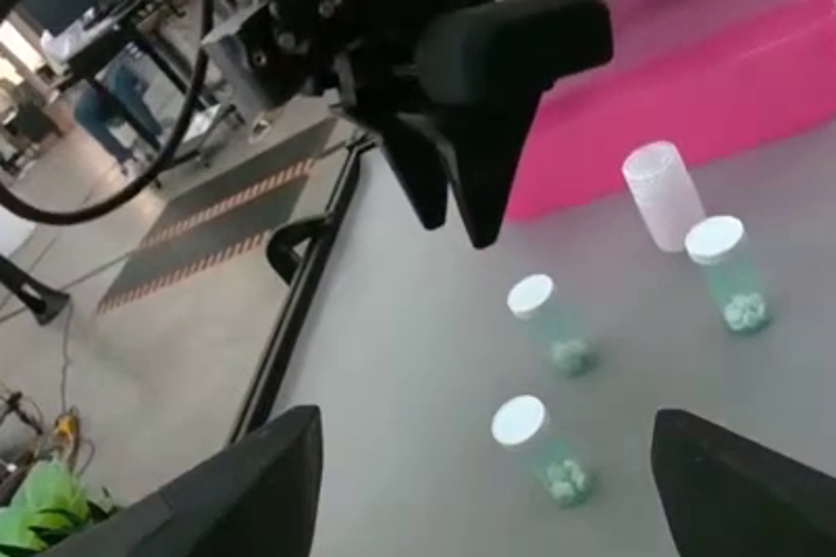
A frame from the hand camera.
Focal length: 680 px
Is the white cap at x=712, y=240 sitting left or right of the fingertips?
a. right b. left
a. right
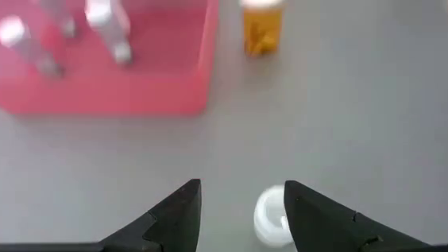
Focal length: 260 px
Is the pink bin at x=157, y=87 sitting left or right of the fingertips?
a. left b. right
a. left
